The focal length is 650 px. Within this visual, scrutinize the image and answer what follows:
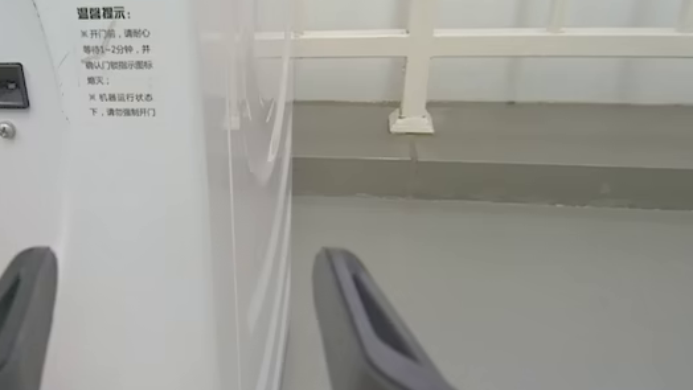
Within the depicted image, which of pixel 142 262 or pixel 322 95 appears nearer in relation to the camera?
pixel 142 262

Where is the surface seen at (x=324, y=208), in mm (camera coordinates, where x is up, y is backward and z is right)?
(-24, -1164, -43)

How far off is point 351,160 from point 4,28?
36.03 inches

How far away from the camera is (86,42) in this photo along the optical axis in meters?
0.244

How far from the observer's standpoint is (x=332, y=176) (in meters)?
1.177

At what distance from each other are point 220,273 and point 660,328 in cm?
76.4

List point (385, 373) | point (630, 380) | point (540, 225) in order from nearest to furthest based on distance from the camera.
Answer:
point (385, 373), point (630, 380), point (540, 225)

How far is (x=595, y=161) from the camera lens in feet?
3.848

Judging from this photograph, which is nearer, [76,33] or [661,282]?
[76,33]

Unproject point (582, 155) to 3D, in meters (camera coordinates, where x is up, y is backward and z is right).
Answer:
(0.062, -1.187, 0.365)

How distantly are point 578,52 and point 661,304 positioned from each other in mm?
457

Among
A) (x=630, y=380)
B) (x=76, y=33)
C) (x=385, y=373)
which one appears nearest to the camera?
(x=385, y=373)

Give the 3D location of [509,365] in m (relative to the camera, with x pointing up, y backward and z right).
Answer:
(-0.204, -0.843, 0.185)

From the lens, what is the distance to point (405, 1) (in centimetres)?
122.2

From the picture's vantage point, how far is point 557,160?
117.0cm

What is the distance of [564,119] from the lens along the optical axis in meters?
1.311

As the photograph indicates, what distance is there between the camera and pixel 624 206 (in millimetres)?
1192

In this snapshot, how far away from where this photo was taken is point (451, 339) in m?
0.880

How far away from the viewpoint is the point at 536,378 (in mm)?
826

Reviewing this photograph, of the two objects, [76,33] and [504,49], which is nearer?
[76,33]

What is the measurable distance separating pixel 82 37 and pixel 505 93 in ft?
3.871

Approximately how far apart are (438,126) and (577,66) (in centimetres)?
26.6

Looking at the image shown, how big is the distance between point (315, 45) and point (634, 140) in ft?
1.815
